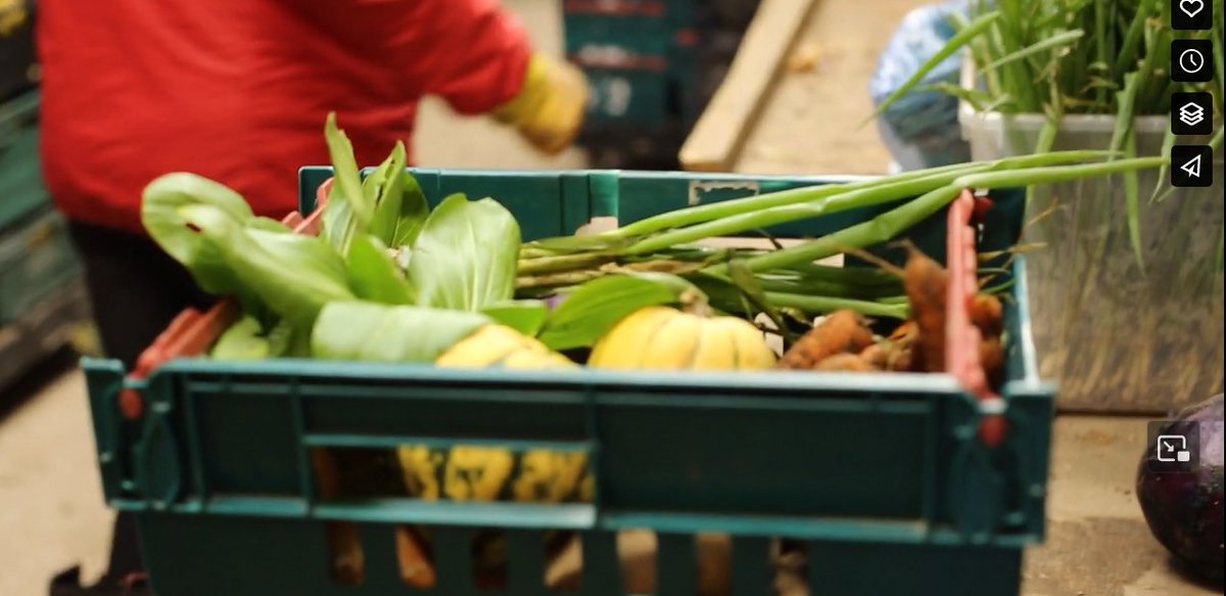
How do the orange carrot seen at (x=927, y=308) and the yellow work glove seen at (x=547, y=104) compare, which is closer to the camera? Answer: The orange carrot
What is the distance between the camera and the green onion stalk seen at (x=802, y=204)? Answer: 1.48 m
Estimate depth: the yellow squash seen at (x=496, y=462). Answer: 1.31 m
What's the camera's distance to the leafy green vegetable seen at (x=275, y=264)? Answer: 1.37 m
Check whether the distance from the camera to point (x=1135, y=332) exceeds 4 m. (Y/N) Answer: N
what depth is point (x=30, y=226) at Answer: 3.64 m
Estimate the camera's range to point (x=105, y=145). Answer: 2.34 m
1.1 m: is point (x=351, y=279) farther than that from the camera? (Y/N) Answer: Y
